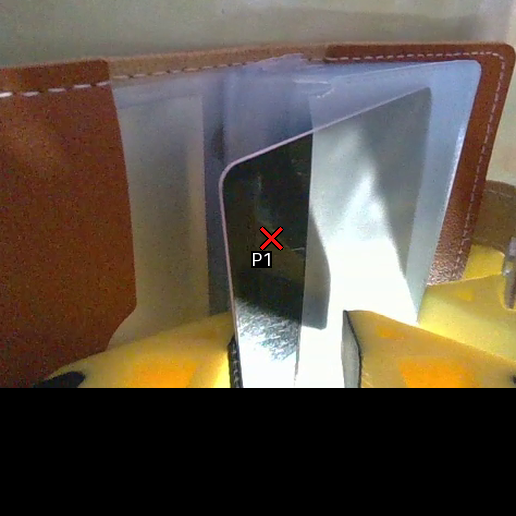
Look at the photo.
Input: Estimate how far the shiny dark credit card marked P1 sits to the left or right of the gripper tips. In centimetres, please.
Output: Left by 0.5 cm.
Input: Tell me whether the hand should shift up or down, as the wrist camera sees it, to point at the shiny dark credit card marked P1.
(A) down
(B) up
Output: (B) up
